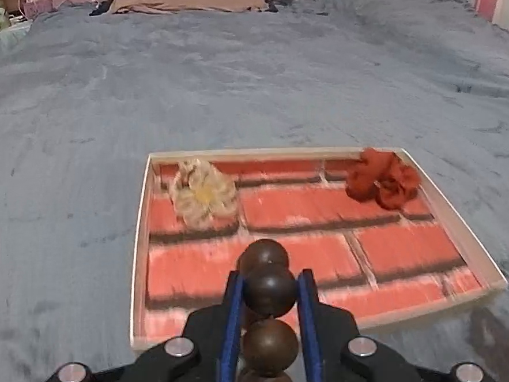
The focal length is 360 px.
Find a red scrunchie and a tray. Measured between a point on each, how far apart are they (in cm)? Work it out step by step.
Red scrunchie: at (383, 186), depth ≈ 39.9 cm
Tray: at (470, 238), depth ≈ 33.4 cm
Difference in the image plane ≈ 9.9 cm
Depth difference = 39.9 - 33.4 = 6.5 cm
Straight-line distance = √(difference in the image plane² + depth difference²) = √(9.9² + 6.5²) = 11.8 cm
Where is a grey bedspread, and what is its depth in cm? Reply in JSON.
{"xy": [37, 154], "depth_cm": 42.7}
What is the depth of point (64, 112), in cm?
52.8
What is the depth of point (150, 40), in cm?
89.9
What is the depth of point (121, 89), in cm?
61.8
